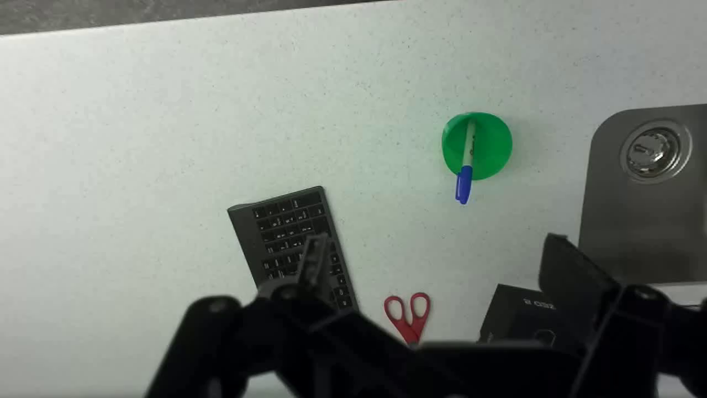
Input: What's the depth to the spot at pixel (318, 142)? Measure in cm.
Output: 54.9 centimetres
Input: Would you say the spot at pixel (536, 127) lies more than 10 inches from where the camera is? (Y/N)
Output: Y
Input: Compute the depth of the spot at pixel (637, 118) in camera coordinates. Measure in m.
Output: 0.519 metres
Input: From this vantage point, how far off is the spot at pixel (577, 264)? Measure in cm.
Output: 13.5 centimetres
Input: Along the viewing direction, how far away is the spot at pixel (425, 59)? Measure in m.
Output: 0.505 metres
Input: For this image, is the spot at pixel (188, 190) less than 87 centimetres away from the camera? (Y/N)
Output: Y
